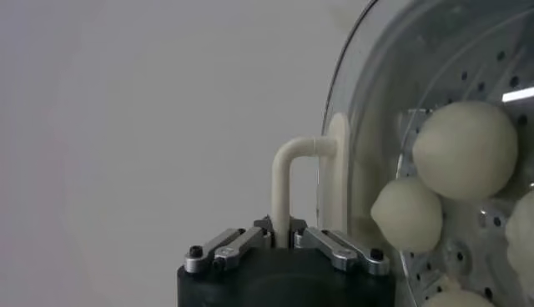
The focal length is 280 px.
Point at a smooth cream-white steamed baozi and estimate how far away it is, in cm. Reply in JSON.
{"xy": [465, 150], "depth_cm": 19.1}
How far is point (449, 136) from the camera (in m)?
0.198
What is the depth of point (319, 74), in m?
0.560
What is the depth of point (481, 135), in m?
0.188
